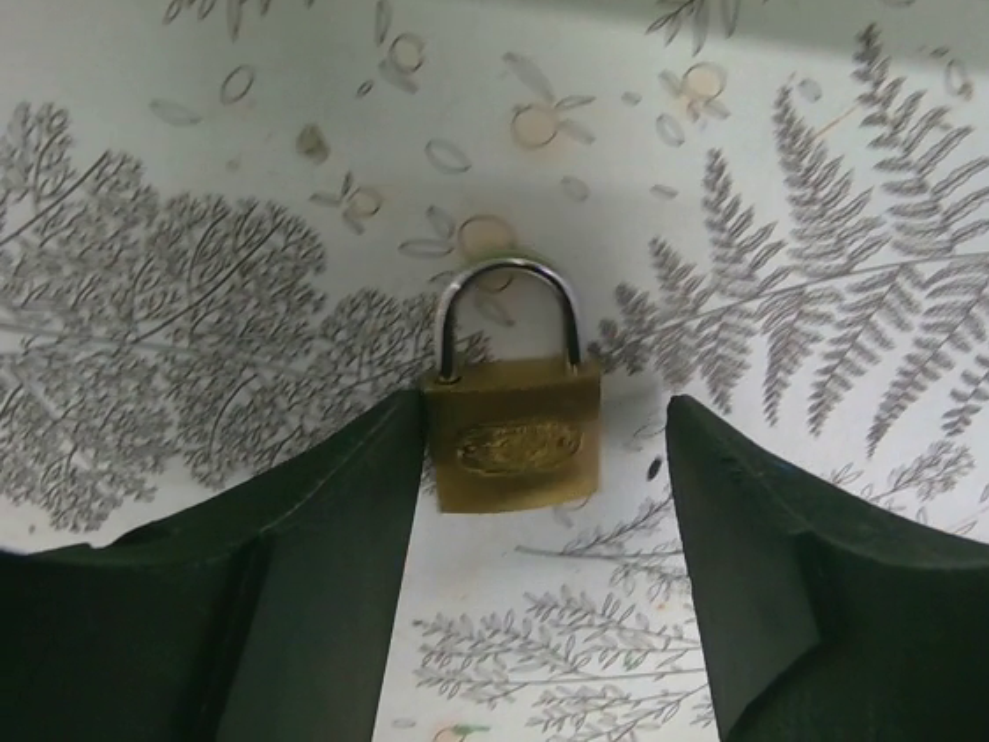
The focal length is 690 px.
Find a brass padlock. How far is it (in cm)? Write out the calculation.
Position in the image: (514, 424)
Edge pixels: (426, 391), (600, 376)
Size in pixels = √((600 − 426)² + (391 − 376)²) = 175 px
Physical size ≈ 3.7 cm
Depth = focal length × physical size ÷ size in pixels = 690 × 3.7 ÷ 175 = 14.6 cm
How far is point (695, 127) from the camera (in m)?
0.136
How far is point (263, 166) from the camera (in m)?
0.127
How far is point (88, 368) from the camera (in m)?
0.137
